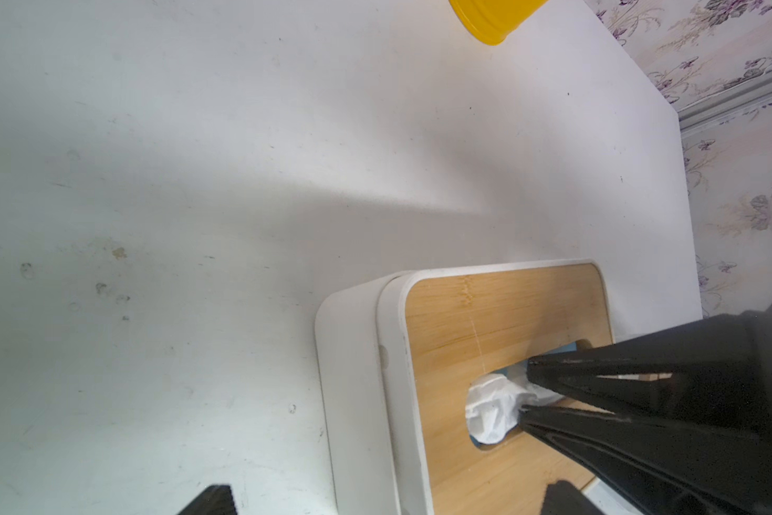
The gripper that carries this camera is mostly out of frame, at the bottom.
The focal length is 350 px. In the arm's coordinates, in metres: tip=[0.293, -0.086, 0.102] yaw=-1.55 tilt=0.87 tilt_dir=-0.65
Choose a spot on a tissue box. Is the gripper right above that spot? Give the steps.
Tissue box: at (441, 501)
Going straight down, the gripper lands at: (275, 440)
Gap right in the image ≈ 0.040 m
Gap up in the image ≈ -0.014 m
Image right, in the arm's axes = (cos(yaw), sin(yaw)) = (cos(-1.55), sin(-1.55)) = (0.021, -1.000)
Image up, in the arm's axes = (-sin(yaw), cos(yaw)) = (1.000, 0.021)
Move = gap right × image right + gap up × image up = 0.040 × (0.021, -1.000) + (-0.014) × (1.000, 0.021) = (-0.013, -0.040) m
Target = tip + move = (0.293, -0.086) + (-0.013, -0.040) = (0.280, -0.126) m
Length of the move = √((-0.013)² + (-0.040)²) = 0.042 m
Lined up (within 0.02 m)? 0.042 ≥ 0.02, so no
